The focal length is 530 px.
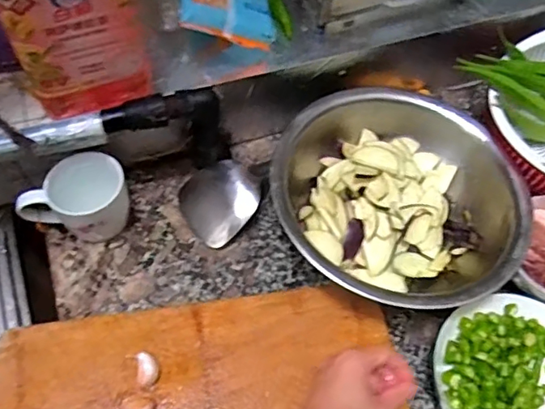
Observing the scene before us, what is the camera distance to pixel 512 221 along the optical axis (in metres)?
0.57

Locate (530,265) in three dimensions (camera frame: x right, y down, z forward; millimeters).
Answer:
(280, 66, 578)

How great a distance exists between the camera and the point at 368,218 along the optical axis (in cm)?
58.2

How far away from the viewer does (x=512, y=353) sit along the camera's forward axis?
53.2 centimetres

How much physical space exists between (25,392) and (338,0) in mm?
535

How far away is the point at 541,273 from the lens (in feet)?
1.90

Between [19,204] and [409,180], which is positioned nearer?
[19,204]

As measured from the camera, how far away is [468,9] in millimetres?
650

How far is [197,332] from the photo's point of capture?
0.55 meters

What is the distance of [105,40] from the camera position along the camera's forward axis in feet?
1.55

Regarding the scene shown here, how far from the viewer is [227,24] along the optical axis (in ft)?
1.83

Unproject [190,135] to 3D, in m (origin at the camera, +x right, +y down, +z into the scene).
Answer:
(-0.097, -0.082, 0.629)

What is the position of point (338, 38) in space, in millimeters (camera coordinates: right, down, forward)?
(78, -197, 630)

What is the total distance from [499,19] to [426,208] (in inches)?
10.13

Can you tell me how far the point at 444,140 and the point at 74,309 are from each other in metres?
0.46

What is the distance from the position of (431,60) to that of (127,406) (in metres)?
0.57

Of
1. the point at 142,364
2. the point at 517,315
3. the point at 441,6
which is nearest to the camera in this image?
the point at 142,364

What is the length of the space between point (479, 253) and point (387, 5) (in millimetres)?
302

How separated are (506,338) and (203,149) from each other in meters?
0.39

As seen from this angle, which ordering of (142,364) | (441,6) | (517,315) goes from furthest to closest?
(441,6) > (517,315) > (142,364)

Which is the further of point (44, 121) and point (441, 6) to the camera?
point (441, 6)

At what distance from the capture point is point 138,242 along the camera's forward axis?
0.61 metres
